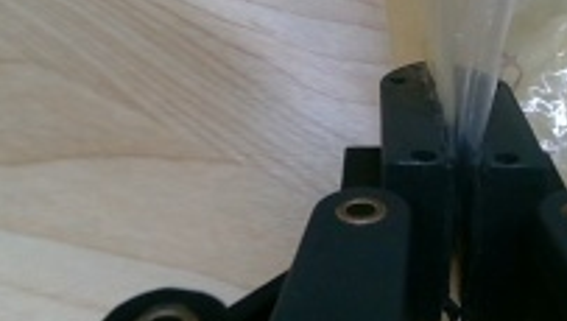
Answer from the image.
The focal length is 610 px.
Out of pixel column 434, row 286 and pixel column 367, row 96, which is closer in? -> pixel column 434, row 286
Which is nearest the camera out of pixel column 93, row 62 and pixel column 389, row 85? -> pixel column 389, row 85
Which object lies further away from the lens, pixel column 392, row 138 or pixel column 272, row 54? -> pixel column 272, row 54
How far away from the viewer does pixel column 20, row 294 sit? Roughly is fine. -> 13 centimetres
If you stretched a string from pixel column 272, row 54 straight to pixel column 434, row 286, how long would it be? Roughly is fine. -> 7 centimetres
what is distance between pixel column 392, row 138 and pixel column 20, row 294
Roughly is fine. -> 8 centimetres
Pixel column 389, row 85 and pixel column 93, row 62: distance? Roughly is fine. -> 7 centimetres
